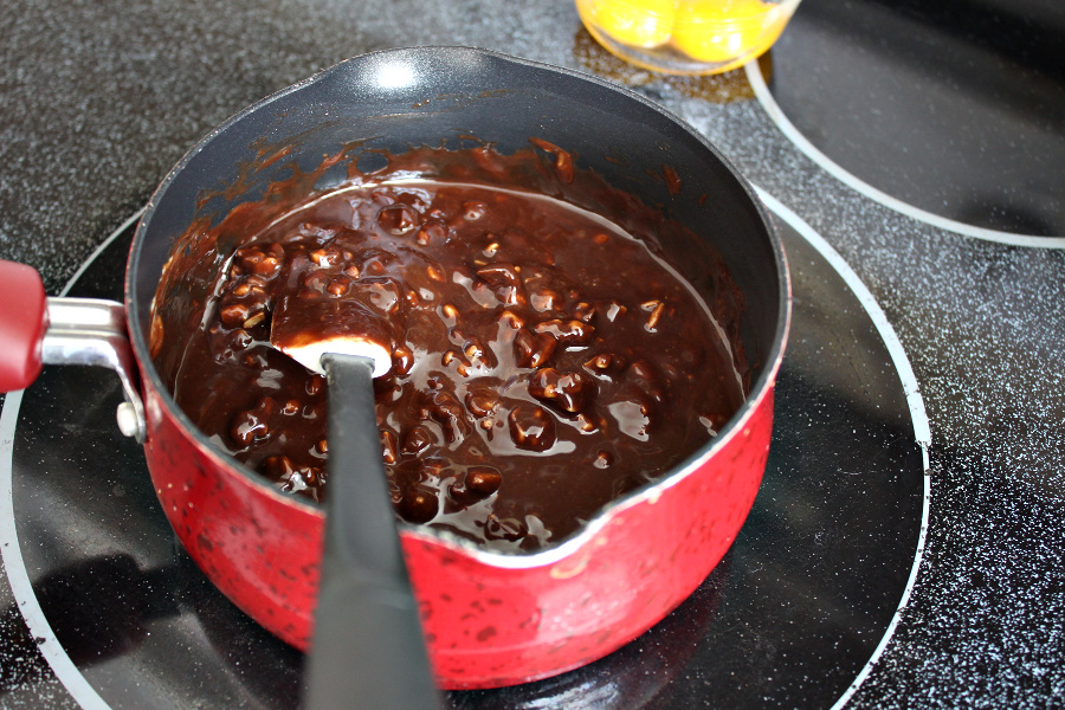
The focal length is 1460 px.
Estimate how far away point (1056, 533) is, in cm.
43.7
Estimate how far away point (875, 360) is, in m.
0.48
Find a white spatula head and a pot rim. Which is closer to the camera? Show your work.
White spatula head: at (329, 331), depth: about 42.9 cm
Pot rim: at (427, 533), depth: about 34.2 cm
Depths: 34.2 < 42.9
Closer to the camera: pot rim
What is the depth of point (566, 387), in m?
0.43
